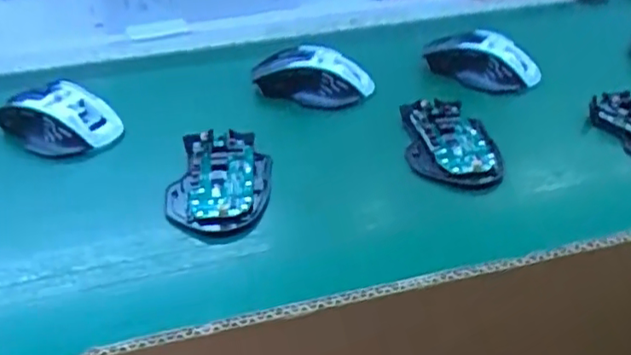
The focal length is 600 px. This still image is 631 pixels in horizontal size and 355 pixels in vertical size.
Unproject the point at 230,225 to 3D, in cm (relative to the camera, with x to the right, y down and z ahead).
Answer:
(-5.9, 3.4, 42.2)

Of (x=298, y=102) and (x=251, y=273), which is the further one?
(x=298, y=102)

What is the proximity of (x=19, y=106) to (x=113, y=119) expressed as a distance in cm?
7.9

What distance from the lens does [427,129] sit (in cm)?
48.9

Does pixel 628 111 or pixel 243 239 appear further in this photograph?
pixel 628 111

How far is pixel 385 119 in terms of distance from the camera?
517 mm

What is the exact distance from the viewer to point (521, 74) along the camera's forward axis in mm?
554

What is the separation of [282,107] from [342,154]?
0.091m

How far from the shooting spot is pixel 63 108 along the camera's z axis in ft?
1.710

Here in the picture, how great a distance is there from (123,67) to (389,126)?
36.5 cm

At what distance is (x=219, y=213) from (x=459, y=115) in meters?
0.217

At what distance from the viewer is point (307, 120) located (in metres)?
0.529

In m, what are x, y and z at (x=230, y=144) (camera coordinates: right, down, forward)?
(-0.067, -0.026, 0.475)

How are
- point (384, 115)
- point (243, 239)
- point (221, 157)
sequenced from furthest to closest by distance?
point (384, 115), point (221, 157), point (243, 239)

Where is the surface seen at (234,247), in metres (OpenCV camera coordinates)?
(-0.055, 0.048, 0.408)

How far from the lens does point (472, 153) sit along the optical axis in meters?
0.466

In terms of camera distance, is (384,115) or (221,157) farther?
(384,115)

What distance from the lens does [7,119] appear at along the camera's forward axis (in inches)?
21.57

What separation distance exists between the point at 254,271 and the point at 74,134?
0.219 m

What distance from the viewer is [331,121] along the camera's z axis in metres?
0.520

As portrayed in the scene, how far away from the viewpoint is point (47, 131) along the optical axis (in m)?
0.524

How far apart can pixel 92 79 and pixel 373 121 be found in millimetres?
315

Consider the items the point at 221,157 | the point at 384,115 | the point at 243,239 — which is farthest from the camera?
the point at 384,115
